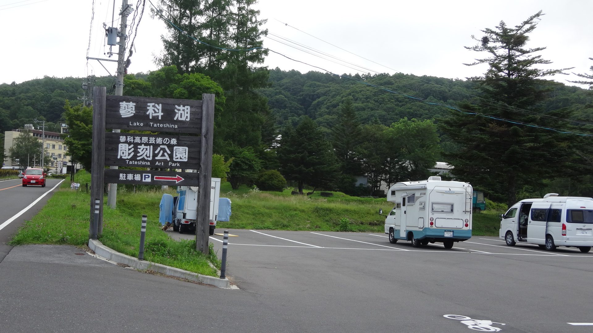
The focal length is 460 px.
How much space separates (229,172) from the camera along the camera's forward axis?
4759 cm

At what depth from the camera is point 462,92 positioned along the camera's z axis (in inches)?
1822

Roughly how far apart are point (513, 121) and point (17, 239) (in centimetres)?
3497

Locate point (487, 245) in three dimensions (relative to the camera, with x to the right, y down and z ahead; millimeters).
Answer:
(9491, 3958, 22875)

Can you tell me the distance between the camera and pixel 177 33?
158 ft

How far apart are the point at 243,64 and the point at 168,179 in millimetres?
42272

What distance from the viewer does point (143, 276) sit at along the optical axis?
8.13 meters

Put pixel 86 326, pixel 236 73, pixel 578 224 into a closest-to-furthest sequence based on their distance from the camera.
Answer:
pixel 86 326 → pixel 578 224 → pixel 236 73

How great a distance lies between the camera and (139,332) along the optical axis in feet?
16.6

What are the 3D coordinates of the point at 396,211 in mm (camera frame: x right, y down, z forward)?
(4589, 2092, 21109)

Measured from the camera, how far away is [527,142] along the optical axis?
115ft

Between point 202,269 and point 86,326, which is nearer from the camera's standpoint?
point 86,326

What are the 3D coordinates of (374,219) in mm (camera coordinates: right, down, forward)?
(5541, 3763, 32656)

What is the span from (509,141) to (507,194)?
31559 millimetres

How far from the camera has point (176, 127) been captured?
10742 millimetres

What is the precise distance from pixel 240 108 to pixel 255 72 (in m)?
4.48

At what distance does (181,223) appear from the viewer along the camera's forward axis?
19828 mm

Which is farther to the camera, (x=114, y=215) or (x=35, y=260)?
(x=114, y=215)

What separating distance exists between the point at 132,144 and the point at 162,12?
41.2 m

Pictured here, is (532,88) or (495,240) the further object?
(532,88)

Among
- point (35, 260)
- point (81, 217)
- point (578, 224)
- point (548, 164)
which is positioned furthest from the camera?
point (548, 164)

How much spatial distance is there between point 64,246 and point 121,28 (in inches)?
572

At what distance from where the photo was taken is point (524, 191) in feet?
233
